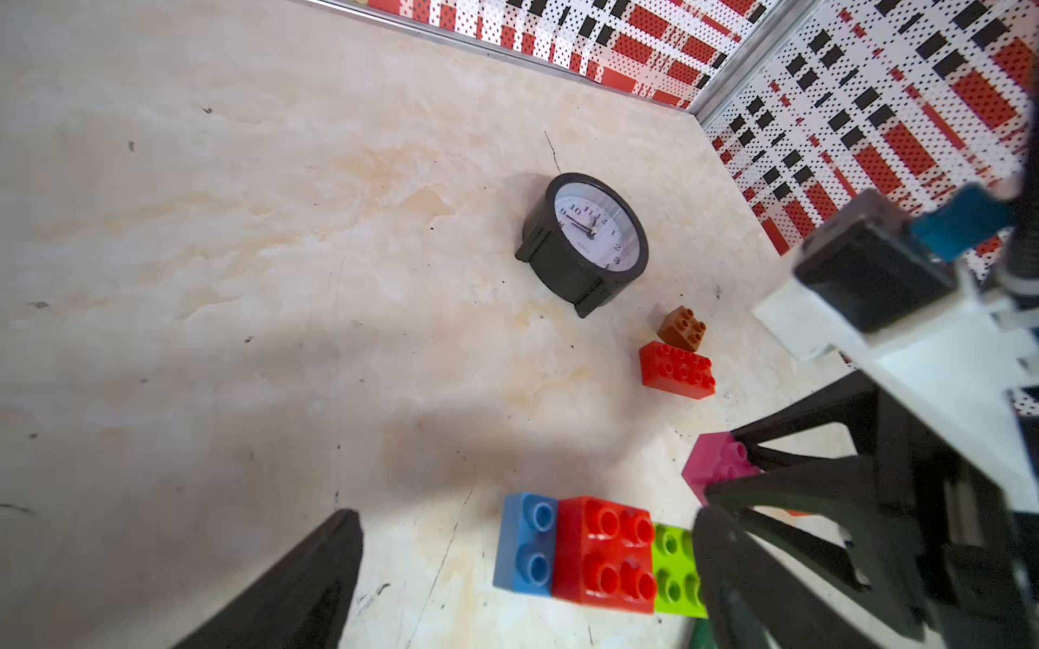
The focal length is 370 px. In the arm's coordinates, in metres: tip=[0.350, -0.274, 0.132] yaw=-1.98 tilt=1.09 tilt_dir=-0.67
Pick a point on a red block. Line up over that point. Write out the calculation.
Red block: pixel (604, 532)
Spot straight below the gripper: (420, 545)
Gap right in the image: about 0.046 m
Gap up in the image: about 0.002 m
Image right, in the arm's axes = (cos(yaw), sin(yaw)) = (cos(-1.98), sin(-1.98)) = (-0.398, -0.917)
Image up, in the arm's axes = (-sin(yaw), cos(yaw)) = (0.917, -0.398)
Move = gap right * image right + gap up * image up = 0.046 * (-0.398, -0.917) + 0.002 * (0.917, -0.398) = (-0.016, -0.043) m
Goal = tip + move = (0.350, -0.274) + (-0.016, -0.043) = (0.334, -0.317) m
Distance to move = sqrt((-0.016)^2 + (-0.043)^2) = 0.046 m
Lined up before moving (within 0.02 m)? 0.046 >= 0.02, so no
